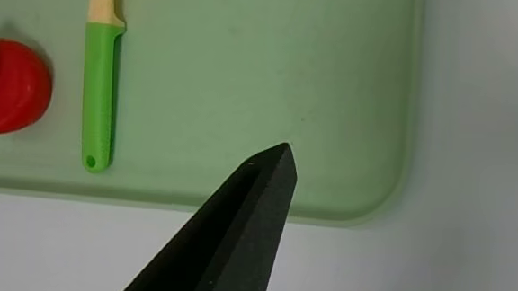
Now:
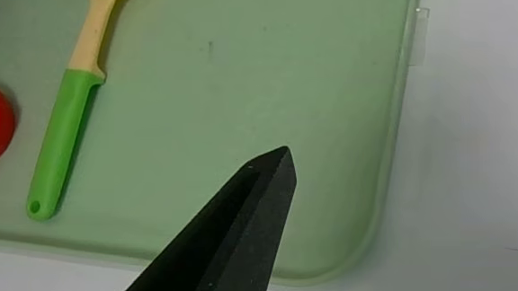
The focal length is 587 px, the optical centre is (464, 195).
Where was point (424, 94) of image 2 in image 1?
[443, 28]
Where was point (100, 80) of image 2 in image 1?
[121, 29]
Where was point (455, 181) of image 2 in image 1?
[480, 118]
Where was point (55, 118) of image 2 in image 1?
[88, 75]
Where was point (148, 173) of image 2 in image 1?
[187, 123]
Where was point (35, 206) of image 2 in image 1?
[90, 160]
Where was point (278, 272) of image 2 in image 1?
[322, 213]
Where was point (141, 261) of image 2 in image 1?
[197, 207]
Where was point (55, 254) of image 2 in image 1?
[118, 203]
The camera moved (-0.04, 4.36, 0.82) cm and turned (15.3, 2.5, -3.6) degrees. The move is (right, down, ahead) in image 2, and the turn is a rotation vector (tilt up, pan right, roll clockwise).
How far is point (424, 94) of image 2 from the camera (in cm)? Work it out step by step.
Match in image 1: (443, 28)
Lens distortion: small
With the camera's turn undone = (443, 28) rotated by (-15.3, -2.5, 3.6) degrees = (424, 187)
Shift in y = 187 − 94 = 93 px
Pixels from centre = 187 − 195 = -8 px
Depth = (focal length × move down − pixels from centre × move ahead) / shift = (587 × 4.36 − (-8) × 0.82) / 93 = (2559.32 − (-6.56)) / 93 = 2565.88 / 93 = 27.6 cm
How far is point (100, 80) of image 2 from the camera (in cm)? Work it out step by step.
Match in image 1: (121, 29)
Lens distortion: small
With the camera's turn undone = (121, 29) rotated by (-15.3, -2.5, 3.6) degrees = (108, 166)
Shift in y = 166 − 80 = 86 px
Pixels from centre = 166 − 195 = -29 px
Depth = (focal length × move down − pixels from centre × move ahead) / shift = (587 × 4.36 − (-29) × 0.82) / 86 = (2559.32 − (-23.78)) / 86 = 2583.1 / 86 = 30.0 cm
